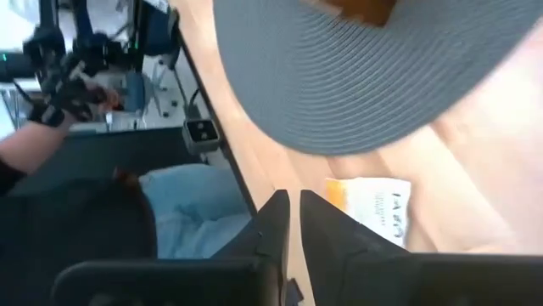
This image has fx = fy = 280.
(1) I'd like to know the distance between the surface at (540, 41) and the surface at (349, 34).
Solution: Approximately 11.5 cm.
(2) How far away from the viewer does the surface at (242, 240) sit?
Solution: About 6.5 cm from the camera.
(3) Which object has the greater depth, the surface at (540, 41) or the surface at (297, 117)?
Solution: The surface at (297, 117) is the more distant one.
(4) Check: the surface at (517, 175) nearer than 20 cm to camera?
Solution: Yes
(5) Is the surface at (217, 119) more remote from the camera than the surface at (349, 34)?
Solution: Yes
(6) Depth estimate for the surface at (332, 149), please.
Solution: Around 24.6 cm.
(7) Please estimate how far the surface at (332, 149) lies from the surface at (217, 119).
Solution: Roughly 22.9 cm.
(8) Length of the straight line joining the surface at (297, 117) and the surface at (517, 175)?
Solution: They're about 17.6 cm apart.
